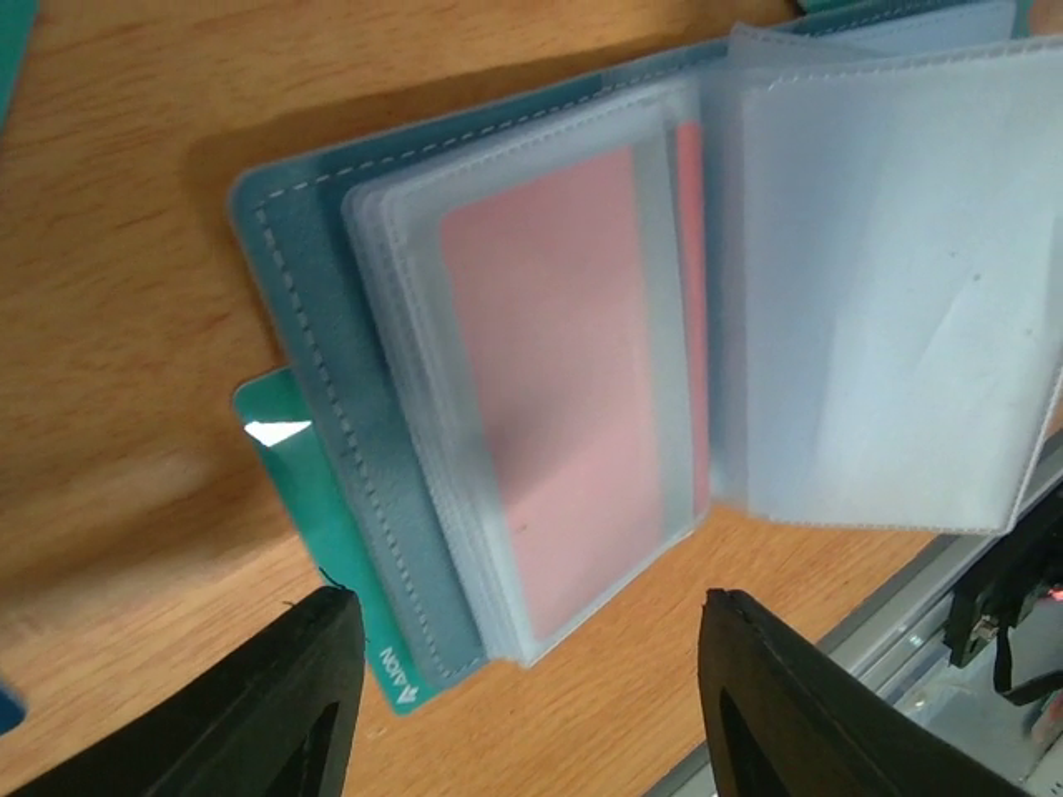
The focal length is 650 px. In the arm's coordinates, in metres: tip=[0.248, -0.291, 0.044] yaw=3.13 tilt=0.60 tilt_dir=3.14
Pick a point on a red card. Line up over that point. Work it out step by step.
Red card: at (557, 384)
Spot straight below the gripper: (442, 525)
Error right in the image ≈ 0.022 m
Error up in the image ≈ 0.023 m
Image right, in the arm's axes = (cos(yaw), sin(yaw)) = (cos(3.13), sin(3.13)) = (-1.000, 0.012)
Image up, in the arm's axes = (-sin(yaw), cos(yaw)) = (-0.012, -1.000)
Move = error right × image right + error up × image up = 0.022 × (-1.000, 0.012) + 0.023 × (-0.012, -1.000) = (-0.022, -0.023) m
Goal = tip + move = (0.248, -0.291) + (-0.022, -0.023) = (0.226, -0.314) m
Length of the move = √((-0.022)² + (-0.023)²) = 0.032 m
Lined up before moving (within 0.02 m)? 0.032 ≥ 0.02, so no
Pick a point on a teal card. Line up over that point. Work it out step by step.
Teal card: at (318, 533)
Spot straight below the gripper: (442, 525)
Error right in the image ≈ -0.021 m
Error up in the image ≈ 0.003 m
Image right, in the arm's axes = (cos(yaw), sin(yaw)) = (cos(3.13), sin(3.13)) = (-1.000, 0.012)
Image up, in the arm's axes = (-sin(yaw), cos(yaw)) = (-0.012, -1.000)
Move = error right × image right + error up × image up = -0.021 × (-1.000, 0.012) + 0.003 × (-0.012, -1.000) = (0.021, -0.003) m
Goal = tip + move = (0.248, -0.291) + (0.021, -0.003) = (0.269, -0.294) m
Length of the move = √(0.021² + (-0.003)²) = 0.021 m
Lined up before moving (within 0.02 m)? 0.021 ≥ 0.02, so no
